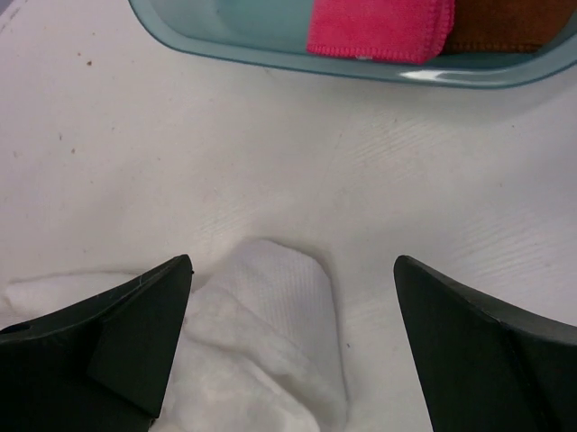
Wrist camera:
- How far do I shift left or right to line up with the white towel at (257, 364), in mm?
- 29 millimetres to the left
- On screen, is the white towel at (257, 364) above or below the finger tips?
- below
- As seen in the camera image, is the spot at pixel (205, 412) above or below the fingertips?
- below
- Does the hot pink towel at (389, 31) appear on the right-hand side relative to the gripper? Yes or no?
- yes
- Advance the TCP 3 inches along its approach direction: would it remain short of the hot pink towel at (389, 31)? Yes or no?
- yes
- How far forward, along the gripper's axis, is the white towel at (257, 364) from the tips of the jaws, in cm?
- ~1.1 centimetres
